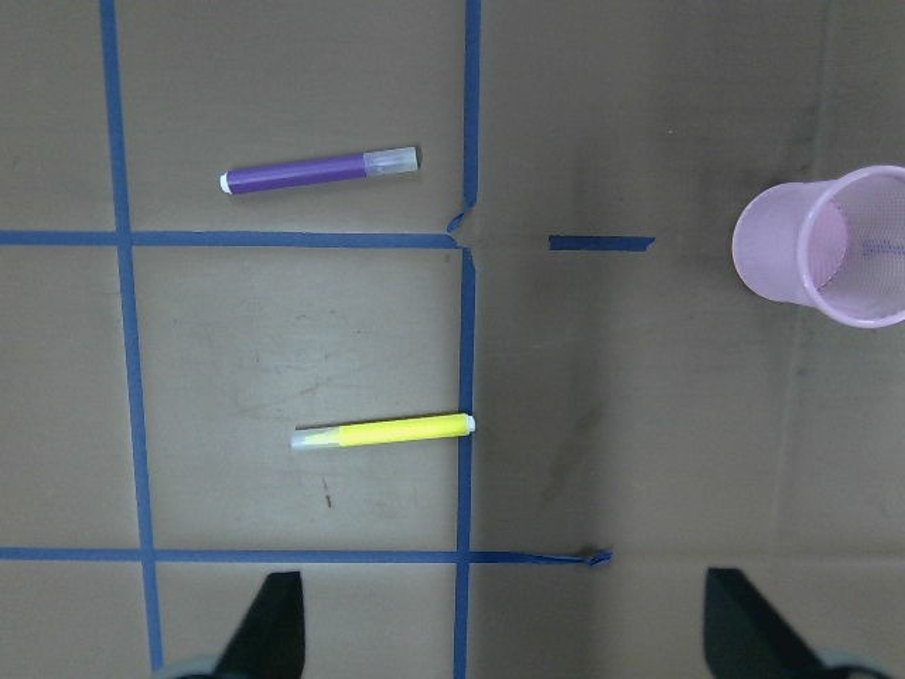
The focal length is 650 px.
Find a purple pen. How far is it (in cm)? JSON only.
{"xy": [357, 166], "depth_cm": 43.9}
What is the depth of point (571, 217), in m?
0.456
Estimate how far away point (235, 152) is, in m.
0.445
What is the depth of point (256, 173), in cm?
43.9
